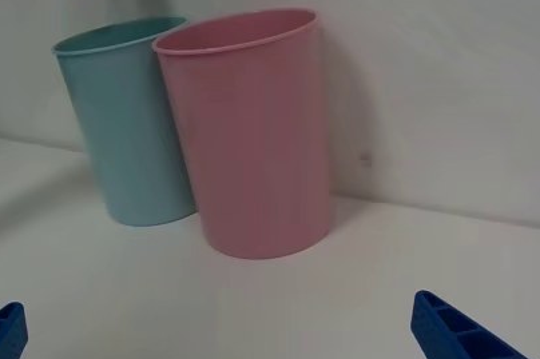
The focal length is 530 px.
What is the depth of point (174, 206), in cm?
64.0
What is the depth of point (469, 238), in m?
0.510
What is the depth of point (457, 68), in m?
0.488
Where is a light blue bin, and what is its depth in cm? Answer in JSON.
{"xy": [127, 123], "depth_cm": 57.2}
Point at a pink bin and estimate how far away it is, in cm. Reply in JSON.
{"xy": [251, 130], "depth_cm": 47.0}
